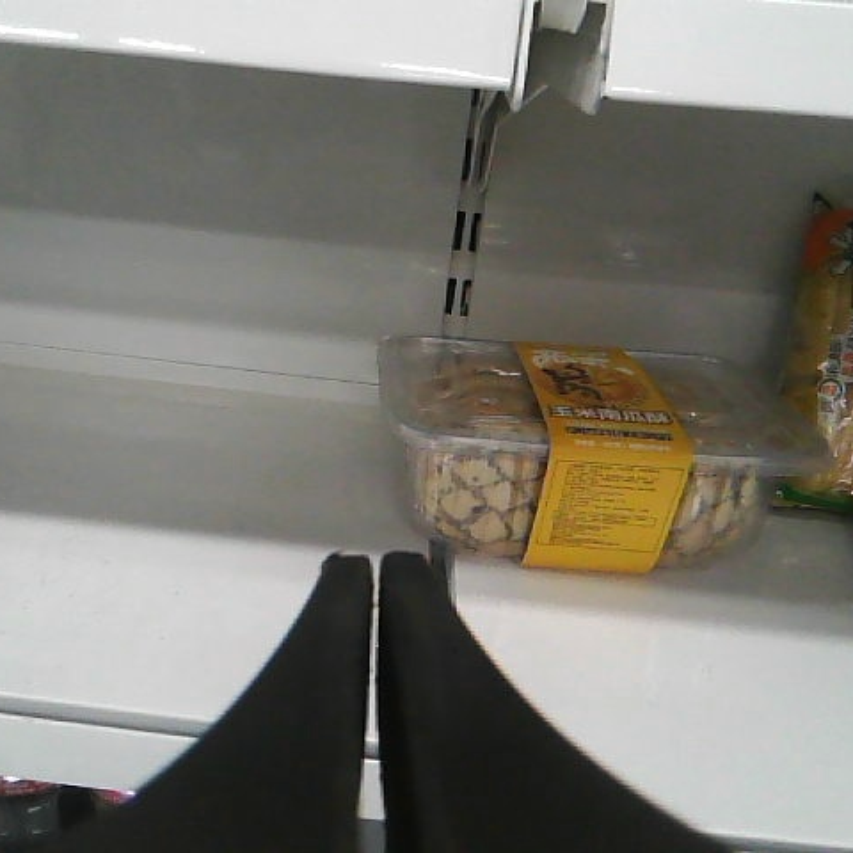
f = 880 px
What forward advance puts the fingertips level with the yellow label? A rough figure will do.
31 cm
What lateral correction lines the TCP up with the yellow label? A rough figure will do.
right by 11 cm
